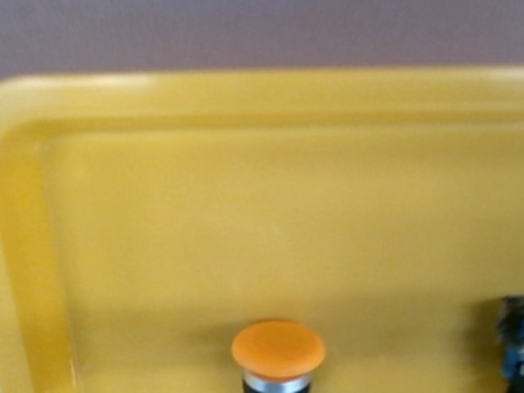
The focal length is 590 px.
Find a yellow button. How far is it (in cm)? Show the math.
Position in the image: (274, 349)
Edges: (233, 350), (324, 350)
Span in pixels = 324 - 233 = 91 px
Physical span: about 3.8 cm
Depth = focal length * physical span / span in pixels = 590 * 3.8 / 91 = 24.6 cm
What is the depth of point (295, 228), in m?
0.249
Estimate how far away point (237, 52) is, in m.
0.221
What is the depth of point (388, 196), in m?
0.247
